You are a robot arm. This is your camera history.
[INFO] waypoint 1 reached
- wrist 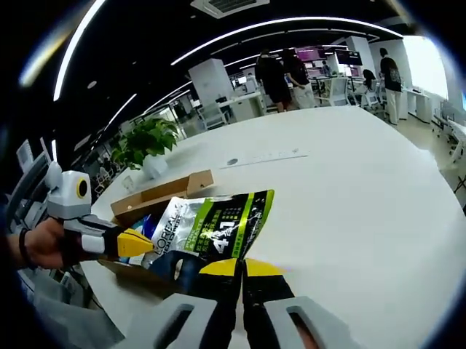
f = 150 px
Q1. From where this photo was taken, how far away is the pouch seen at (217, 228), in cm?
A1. approx. 15.2 cm

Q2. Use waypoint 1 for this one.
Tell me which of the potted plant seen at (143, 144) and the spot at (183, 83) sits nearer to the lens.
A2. the potted plant seen at (143, 144)

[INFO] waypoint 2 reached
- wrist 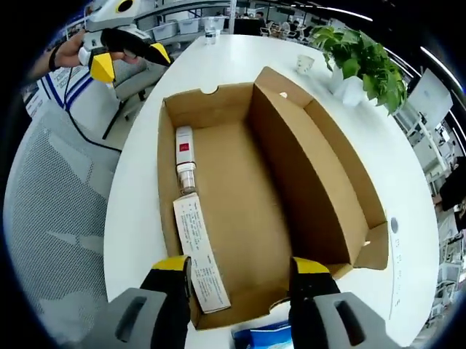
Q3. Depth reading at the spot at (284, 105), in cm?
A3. approx. 22.3 cm

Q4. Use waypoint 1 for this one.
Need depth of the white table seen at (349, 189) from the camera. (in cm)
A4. approx. 26.2 cm

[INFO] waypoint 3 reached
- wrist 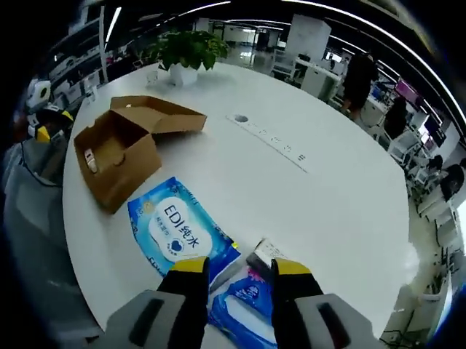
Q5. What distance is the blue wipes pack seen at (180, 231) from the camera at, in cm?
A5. approx. 20.1 cm

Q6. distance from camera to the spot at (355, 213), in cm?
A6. approx. 29.3 cm

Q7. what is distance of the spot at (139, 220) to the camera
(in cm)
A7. approx. 20.1 cm

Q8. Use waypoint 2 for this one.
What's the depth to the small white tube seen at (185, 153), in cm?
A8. approx. 21.5 cm

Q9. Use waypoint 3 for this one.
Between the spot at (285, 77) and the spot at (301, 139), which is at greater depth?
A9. the spot at (285, 77)

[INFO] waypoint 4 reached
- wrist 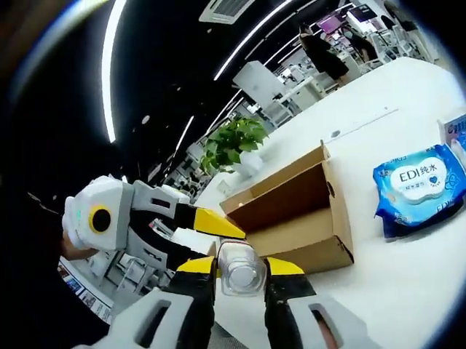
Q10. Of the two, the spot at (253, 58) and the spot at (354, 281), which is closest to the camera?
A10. the spot at (354, 281)

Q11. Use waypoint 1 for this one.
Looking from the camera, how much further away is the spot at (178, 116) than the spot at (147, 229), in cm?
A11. approx. 475.0 cm

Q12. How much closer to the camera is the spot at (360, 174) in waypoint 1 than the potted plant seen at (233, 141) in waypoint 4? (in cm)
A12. 41.0 cm

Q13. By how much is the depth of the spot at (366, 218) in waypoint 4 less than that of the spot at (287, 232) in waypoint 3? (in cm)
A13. 7.2 cm

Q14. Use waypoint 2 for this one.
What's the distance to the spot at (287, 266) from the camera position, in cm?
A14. approx. 18.4 cm

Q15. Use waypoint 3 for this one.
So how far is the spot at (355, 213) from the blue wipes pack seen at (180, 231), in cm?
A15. approx. 37.6 cm

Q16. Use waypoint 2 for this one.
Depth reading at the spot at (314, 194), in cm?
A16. approx. 15.6 cm

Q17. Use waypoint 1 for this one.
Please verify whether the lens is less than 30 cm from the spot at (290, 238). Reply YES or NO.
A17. YES

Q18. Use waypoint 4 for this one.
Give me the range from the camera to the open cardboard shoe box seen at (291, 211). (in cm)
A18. approx. 33.9 cm

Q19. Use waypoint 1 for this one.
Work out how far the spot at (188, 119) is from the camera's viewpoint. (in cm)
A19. approx. 473.4 cm

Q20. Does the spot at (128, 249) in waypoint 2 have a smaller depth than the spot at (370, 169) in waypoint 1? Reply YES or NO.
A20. YES

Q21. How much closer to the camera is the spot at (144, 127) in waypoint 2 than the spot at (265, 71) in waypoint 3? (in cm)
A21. 282.1 cm

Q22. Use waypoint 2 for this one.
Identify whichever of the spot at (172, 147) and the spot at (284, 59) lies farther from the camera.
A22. the spot at (284, 59)

